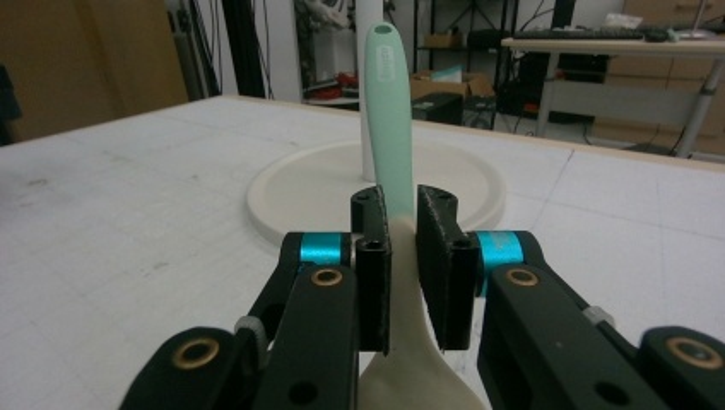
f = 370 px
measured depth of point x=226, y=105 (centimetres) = 62.0
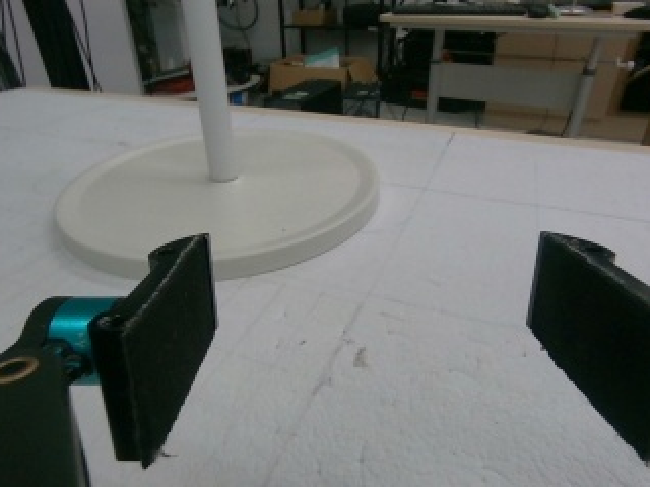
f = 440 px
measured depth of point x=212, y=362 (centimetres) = 17.6
